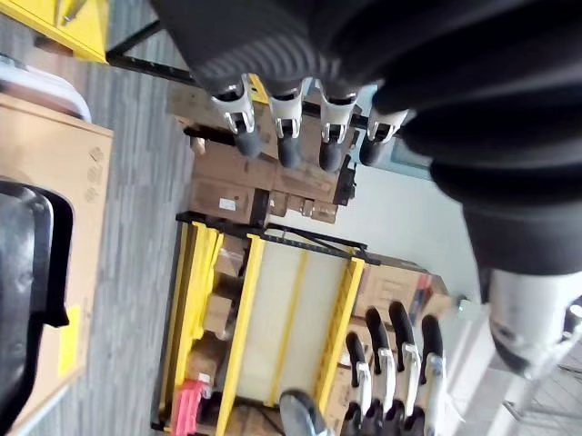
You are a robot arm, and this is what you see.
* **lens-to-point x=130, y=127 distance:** 109.4 centimetres
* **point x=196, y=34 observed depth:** 6.5 centimetres
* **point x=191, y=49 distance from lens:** 6.9 centimetres
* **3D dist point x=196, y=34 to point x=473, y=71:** 5.8 centimetres
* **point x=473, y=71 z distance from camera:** 4.5 centimetres
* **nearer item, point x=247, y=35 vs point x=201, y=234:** point x=247, y=35
